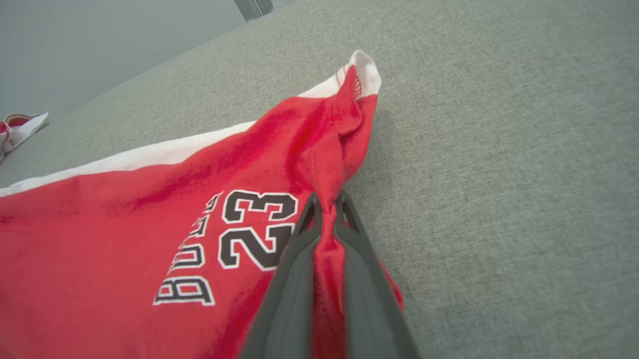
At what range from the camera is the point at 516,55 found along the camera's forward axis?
0.15m

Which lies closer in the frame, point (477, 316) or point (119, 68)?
point (477, 316)

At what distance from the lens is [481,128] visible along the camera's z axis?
132 millimetres

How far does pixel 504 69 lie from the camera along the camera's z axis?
145 mm

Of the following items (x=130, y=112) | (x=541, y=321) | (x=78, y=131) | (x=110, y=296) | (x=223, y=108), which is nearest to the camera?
(x=541, y=321)

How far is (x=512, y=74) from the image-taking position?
14.2cm

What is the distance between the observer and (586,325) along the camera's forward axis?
0.09 m

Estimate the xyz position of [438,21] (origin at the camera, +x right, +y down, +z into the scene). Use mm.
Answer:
(90, -120, 182)

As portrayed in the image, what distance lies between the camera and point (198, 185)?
0.14 metres

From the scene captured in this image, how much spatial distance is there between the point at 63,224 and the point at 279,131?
16.6cm

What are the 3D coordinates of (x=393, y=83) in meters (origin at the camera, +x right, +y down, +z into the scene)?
(0.050, -0.064, 0.164)

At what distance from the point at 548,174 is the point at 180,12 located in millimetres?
697

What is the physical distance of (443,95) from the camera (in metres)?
0.15

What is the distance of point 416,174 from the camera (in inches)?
5.16

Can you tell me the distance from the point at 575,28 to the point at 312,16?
208mm

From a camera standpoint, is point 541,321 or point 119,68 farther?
point 119,68

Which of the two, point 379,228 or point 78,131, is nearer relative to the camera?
point 379,228

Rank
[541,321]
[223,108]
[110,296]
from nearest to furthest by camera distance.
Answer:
[541,321] < [110,296] < [223,108]

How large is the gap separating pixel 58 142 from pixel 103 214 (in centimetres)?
24.6

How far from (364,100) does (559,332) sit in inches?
4.87

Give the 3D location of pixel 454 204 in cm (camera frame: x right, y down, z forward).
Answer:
(6.6, 1.2, 11.9)

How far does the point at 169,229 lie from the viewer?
0.13 m

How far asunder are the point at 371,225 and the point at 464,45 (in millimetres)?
140
